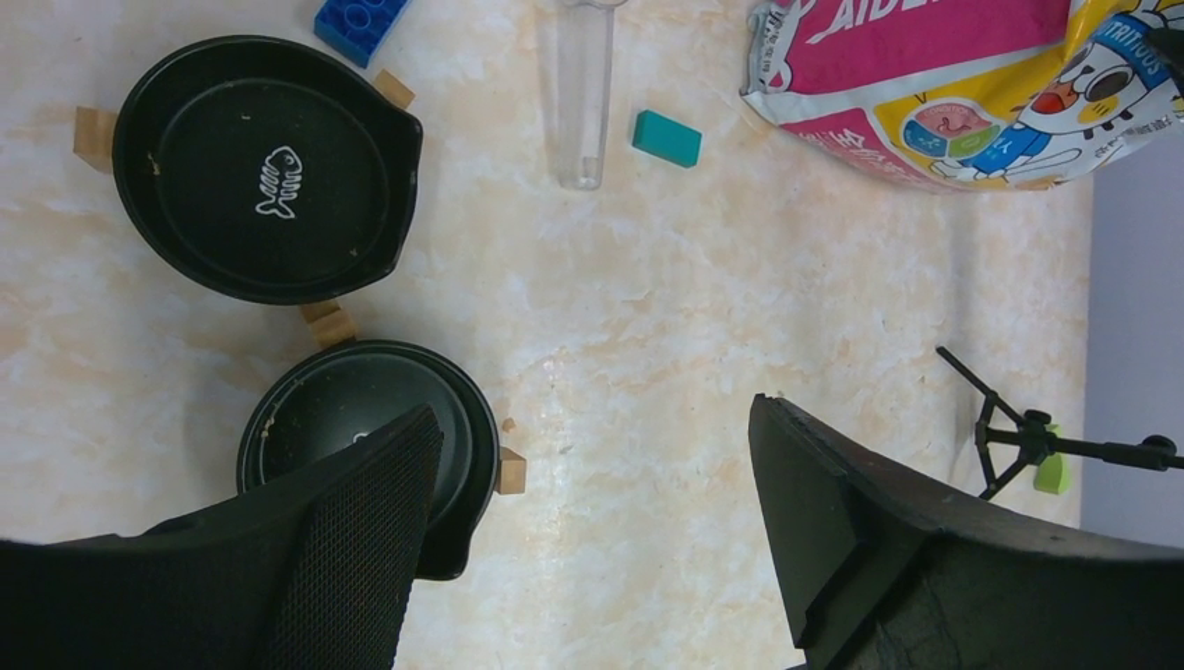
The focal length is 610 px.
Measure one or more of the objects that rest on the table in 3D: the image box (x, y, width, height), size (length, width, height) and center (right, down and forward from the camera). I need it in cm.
- wooden block: [74, 106, 43, 68]; [2.4, 1.3, 4.7]; [-22.6, -8.7, 28.3] cm

